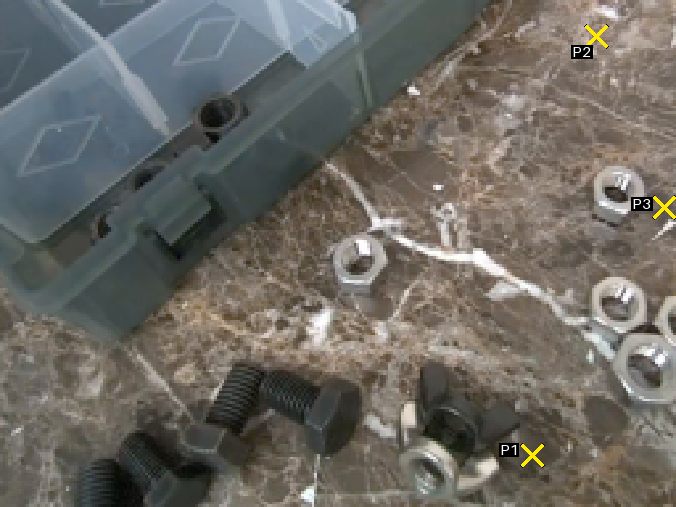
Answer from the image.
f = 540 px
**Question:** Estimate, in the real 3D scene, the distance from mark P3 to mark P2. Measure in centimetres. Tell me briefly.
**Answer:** Just about 10.2 cm.

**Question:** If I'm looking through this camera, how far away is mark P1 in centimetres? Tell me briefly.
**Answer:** I'd say 18.5 cm.

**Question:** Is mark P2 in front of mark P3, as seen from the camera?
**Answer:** no

